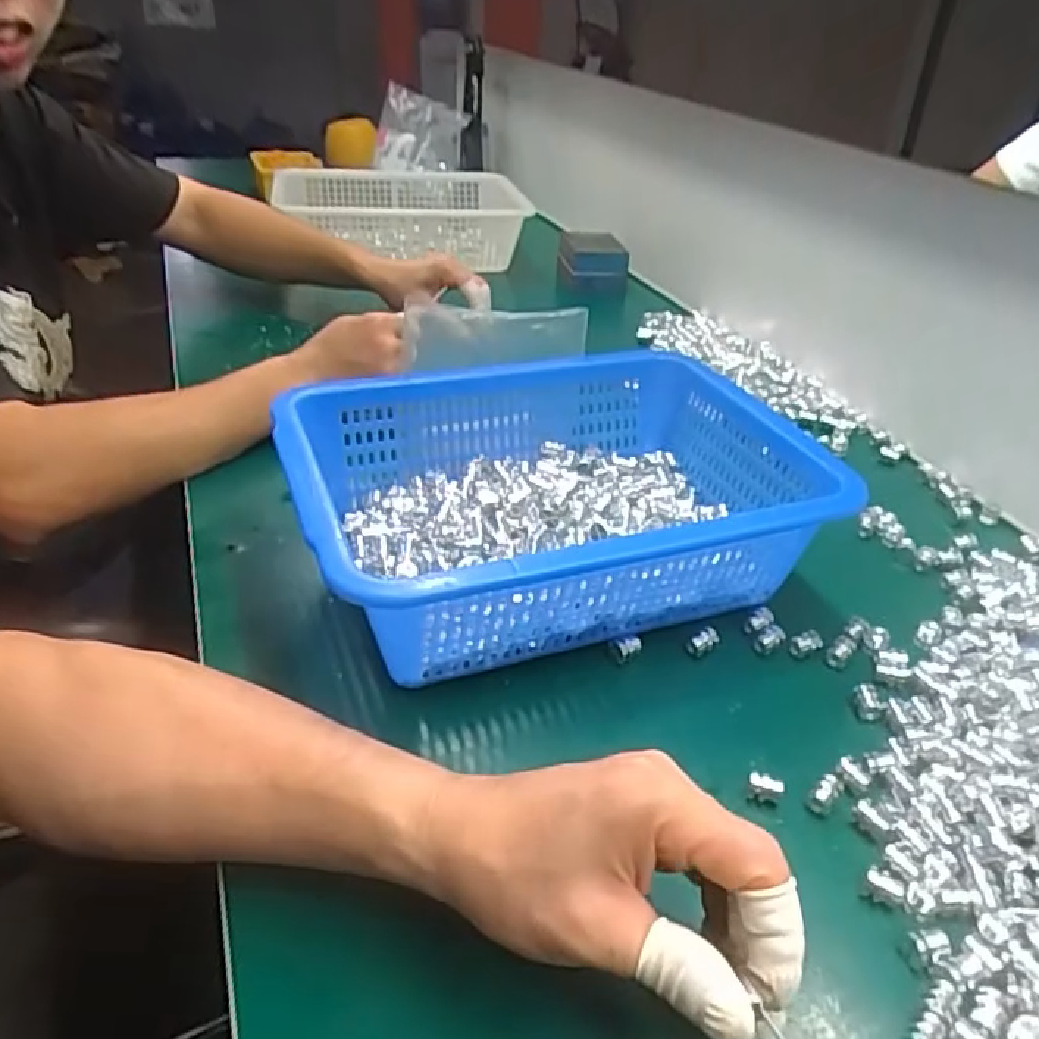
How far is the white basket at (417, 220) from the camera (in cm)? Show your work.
Endpoints: (272, 179), (522, 229)
Actual size: about 32.9 cm
Apparent size = sqrt((522 - 272)^2 + (229 - 179)^2) = 255 px
Focal length: about 830 px
Depth = focal length * actual size / apparent size = 830 * 32.9 / 255 = 107.1 cm
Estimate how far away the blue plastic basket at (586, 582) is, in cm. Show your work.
Endpoints: (324, 582), (845, 462)
Actual size: about 32.9 cm
Apparent size = sqrt((845 - 324)^2 + (582 - 462)^2) = 535 px
Depth = focal length * actual size / apparent size = 830 * 32.9 / 535 = 51.0 cm
